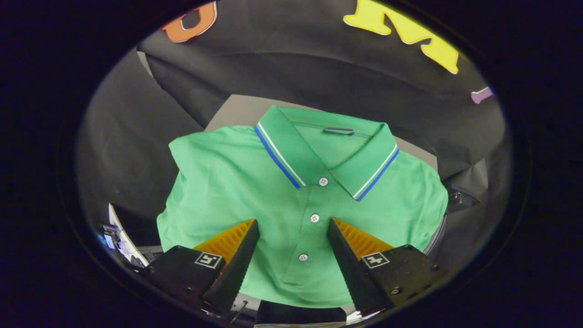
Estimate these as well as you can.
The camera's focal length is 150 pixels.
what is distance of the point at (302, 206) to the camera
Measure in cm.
13.9 cm
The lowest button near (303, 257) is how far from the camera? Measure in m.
0.117 m
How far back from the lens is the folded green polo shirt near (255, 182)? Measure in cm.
14.5 cm
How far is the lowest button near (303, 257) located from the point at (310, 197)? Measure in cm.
7.3 cm
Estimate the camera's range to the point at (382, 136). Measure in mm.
158 mm
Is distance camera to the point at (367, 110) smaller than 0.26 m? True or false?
false
